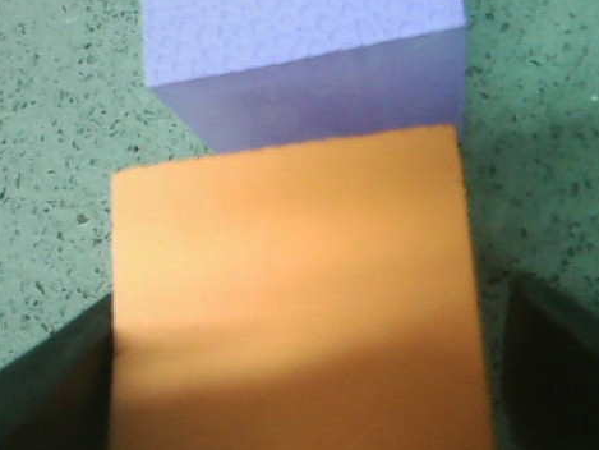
Prompt: Distance of the spot at [570, 414] from the lens? Use a full sentence.
Response: The distance between the lens and the spot at [570, 414] is 93 millimetres.

Prompt: Depth of the spot at [204, 174] from the viewer? Use a full sentence.
Response: Measured from the camera, the spot at [204, 174] is 103 millimetres away.

Prompt: I'd like to know which is nearer the camera: the spot at [470, 261] or the spot at [97, 106]. Use a full sentence.
Response: Of the spot at [470, 261] and the spot at [97, 106], the lower depth value goes to the spot at [470, 261].

Prompt: Please tell me whether the spot at [293, 212] or the spot at [10, 211] is farther from the camera. Use a full sentence.
Response: Depth comparison of the spot at [293, 212] and the spot at [10, 211]: the farther is the spot at [10, 211].

